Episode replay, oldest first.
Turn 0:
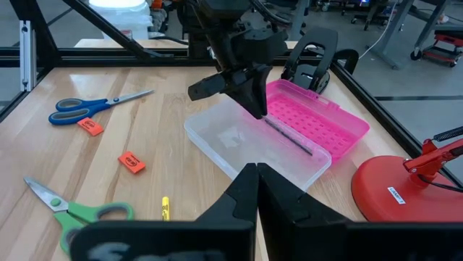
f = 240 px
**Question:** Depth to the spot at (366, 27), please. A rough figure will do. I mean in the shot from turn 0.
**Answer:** Approximately 362cm.

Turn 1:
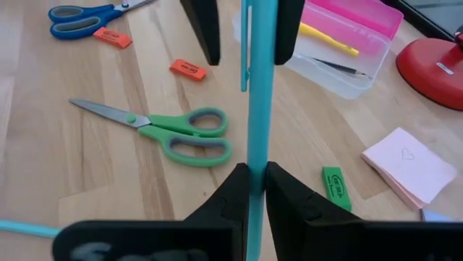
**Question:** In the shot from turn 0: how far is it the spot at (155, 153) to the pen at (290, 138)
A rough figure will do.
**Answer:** Around 22cm.

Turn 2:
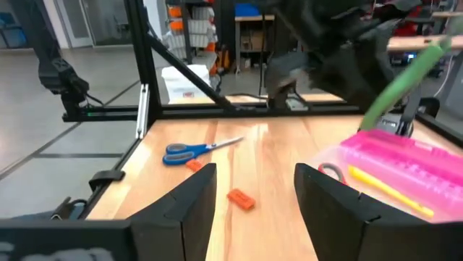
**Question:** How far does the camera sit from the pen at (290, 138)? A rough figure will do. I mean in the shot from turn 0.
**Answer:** Roughly 39cm from the viewpoint.

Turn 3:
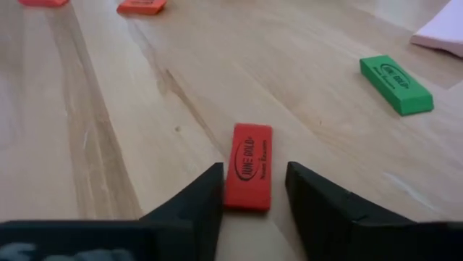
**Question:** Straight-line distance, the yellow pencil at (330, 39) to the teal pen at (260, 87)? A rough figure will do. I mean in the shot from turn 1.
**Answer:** They're about 35cm apart.

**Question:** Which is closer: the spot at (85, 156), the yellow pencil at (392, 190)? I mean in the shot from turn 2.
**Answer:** The yellow pencil at (392, 190) is closer.

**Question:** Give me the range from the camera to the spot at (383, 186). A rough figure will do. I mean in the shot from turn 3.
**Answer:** It's roughly 10cm from the lens.

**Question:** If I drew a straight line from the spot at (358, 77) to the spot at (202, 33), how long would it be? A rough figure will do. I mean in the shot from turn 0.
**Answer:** About 231cm apart.

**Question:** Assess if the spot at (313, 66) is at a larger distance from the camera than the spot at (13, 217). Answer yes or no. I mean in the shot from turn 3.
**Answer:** yes

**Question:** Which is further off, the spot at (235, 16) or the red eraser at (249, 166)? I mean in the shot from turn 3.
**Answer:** The spot at (235, 16) is the farther one.

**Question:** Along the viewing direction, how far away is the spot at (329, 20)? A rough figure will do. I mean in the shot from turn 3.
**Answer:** Looks like 19cm.

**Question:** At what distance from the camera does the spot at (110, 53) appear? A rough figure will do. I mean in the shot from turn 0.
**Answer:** About 60cm.

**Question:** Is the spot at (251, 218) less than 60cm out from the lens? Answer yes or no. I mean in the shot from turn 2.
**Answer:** yes

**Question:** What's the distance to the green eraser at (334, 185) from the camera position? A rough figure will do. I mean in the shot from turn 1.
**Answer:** It's 24cm away.

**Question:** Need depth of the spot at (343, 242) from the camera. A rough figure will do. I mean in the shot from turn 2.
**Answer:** The camera is 7cm from the spot at (343, 242).

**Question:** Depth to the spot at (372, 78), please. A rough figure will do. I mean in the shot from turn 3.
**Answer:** I'd say 14cm.

